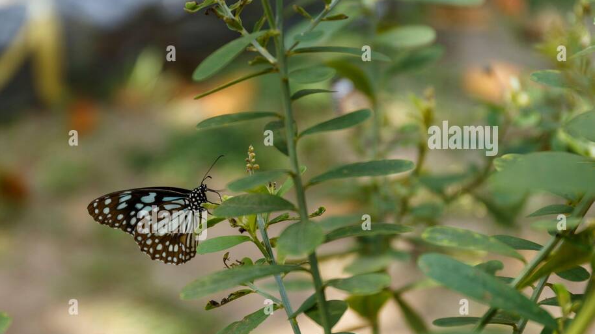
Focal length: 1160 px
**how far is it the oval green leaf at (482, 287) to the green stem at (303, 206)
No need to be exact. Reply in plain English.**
About 8cm apart.

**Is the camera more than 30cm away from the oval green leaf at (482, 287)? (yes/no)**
yes

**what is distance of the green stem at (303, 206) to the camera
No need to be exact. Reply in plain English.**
Roughly 49cm from the viewpoint.

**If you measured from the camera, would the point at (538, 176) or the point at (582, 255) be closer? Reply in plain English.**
It's the point at (538, 176).

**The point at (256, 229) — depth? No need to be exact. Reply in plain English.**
52cm, roughly.

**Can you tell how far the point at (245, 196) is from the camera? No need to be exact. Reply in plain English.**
The point at (245, 196) sits about 48cm away.

